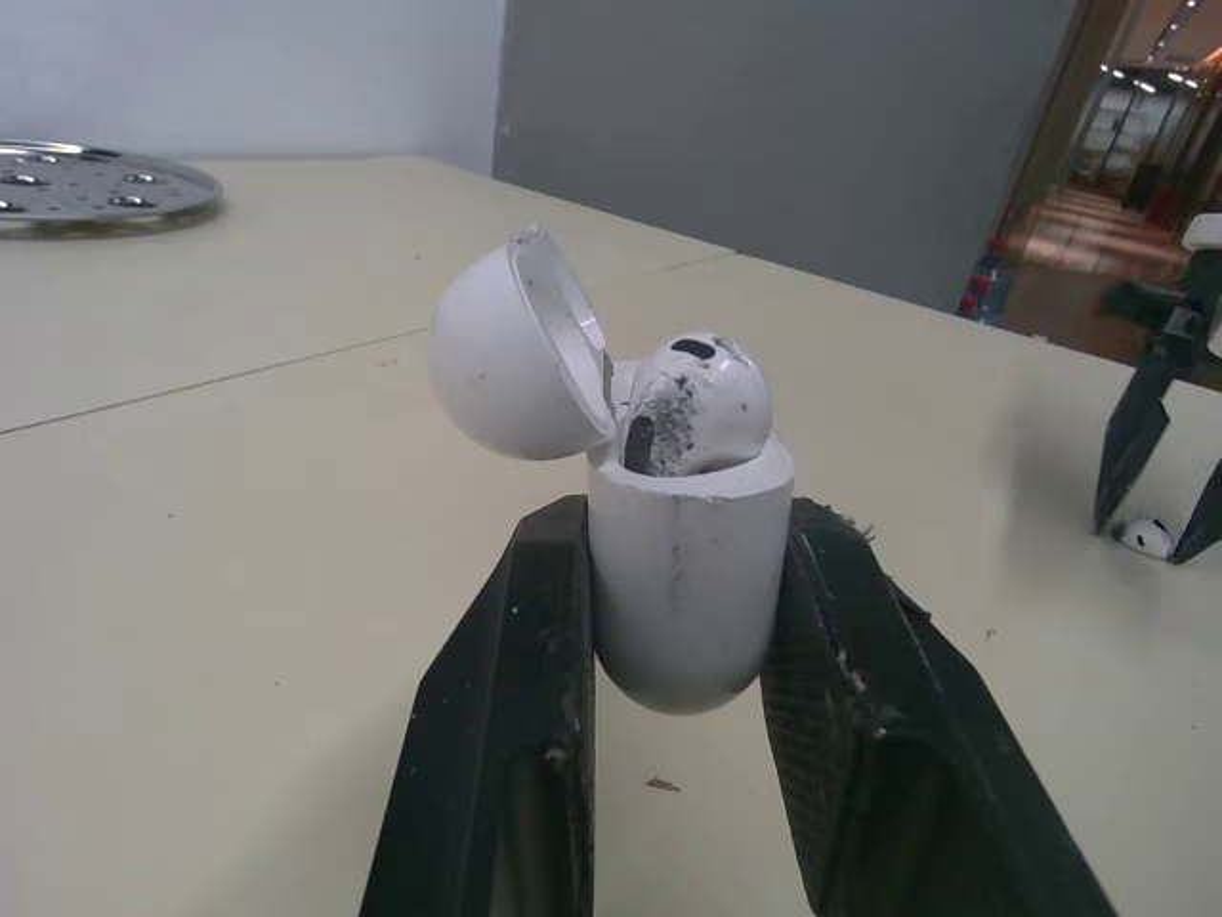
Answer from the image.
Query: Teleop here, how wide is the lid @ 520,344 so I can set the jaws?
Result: I'd put it at 0.017 metres.
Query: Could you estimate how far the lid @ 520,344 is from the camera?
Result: Looks like 0.067 metres.
